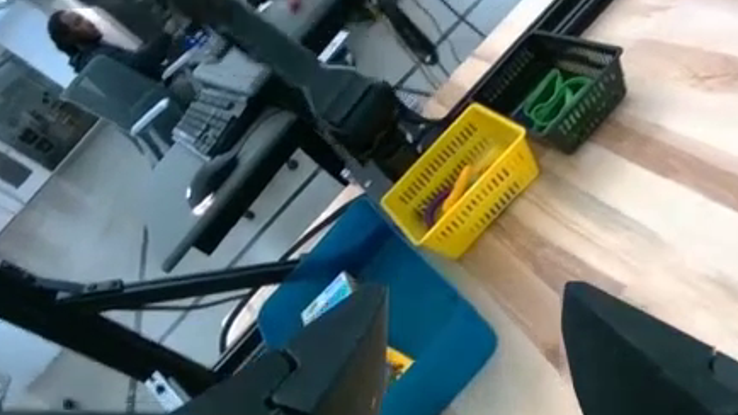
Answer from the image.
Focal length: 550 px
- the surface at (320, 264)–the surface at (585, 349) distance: 578 mm
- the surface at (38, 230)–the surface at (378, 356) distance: 5129 mm
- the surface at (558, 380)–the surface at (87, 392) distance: 3654 mm
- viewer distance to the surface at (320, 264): 657 mm
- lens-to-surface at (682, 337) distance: 74 mm
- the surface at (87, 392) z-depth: 3430 mm
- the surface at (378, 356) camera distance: 94 mm
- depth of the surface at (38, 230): 4536 mm
